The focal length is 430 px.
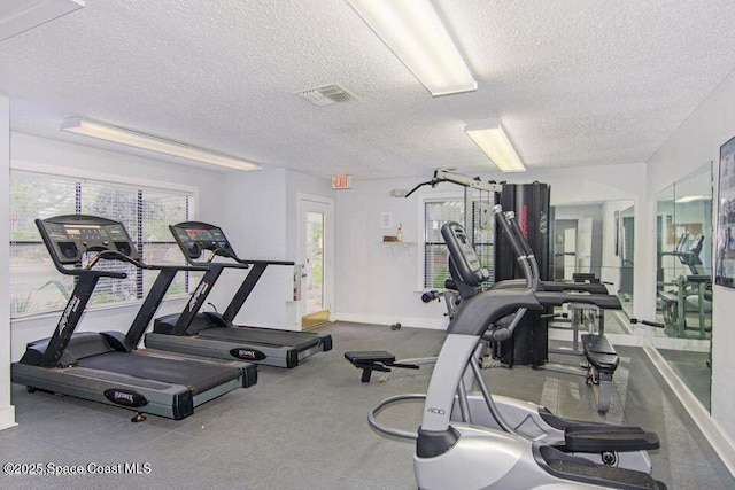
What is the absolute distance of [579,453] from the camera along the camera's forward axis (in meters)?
2.28

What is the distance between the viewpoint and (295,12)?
2008mm

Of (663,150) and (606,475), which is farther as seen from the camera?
(663,150)

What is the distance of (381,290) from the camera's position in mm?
7133

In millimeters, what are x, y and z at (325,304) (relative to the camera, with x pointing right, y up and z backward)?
(-708, -1008, -7188)

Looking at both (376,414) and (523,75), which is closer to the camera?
(523,75)

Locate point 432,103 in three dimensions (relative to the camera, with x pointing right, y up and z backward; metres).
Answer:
(0.51, 1.11, -3.35)

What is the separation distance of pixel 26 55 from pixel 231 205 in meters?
4.11

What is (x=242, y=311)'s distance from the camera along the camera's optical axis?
6.47m

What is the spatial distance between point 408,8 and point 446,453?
6.64 feet

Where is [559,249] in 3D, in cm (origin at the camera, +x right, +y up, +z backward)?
(274, -7, -605)

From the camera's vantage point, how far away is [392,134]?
4309 mm

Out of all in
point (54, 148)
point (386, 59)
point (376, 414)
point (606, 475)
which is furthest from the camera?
point (54, 148)

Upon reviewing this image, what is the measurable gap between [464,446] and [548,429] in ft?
2.57

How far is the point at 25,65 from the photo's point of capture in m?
2.66

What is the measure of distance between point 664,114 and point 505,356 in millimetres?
2779

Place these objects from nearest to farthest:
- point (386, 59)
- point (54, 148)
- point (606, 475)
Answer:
point (606, 475) < point (386, 59) < point (54, 148)

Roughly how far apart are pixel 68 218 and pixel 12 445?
183 cm

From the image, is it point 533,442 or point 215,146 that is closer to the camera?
point 533,442

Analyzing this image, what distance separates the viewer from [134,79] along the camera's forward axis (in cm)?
288

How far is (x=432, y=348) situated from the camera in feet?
18.2

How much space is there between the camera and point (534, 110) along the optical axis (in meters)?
3.48

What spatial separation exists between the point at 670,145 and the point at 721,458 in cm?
299
